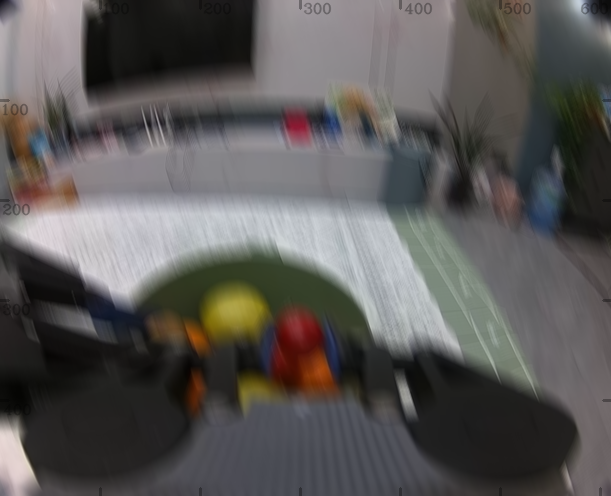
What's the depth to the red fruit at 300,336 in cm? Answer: 14.1cm
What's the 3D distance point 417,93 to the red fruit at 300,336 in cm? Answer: 185.9cm
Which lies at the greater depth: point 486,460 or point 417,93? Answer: Point 417,93
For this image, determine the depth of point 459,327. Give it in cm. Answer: 31.0cm
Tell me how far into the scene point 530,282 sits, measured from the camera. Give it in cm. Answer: 106.8cm
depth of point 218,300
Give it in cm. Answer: 25.1cm
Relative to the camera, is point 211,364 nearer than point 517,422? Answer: No
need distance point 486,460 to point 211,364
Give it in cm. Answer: 7.6cm
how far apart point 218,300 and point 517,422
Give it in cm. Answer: 24.3cm
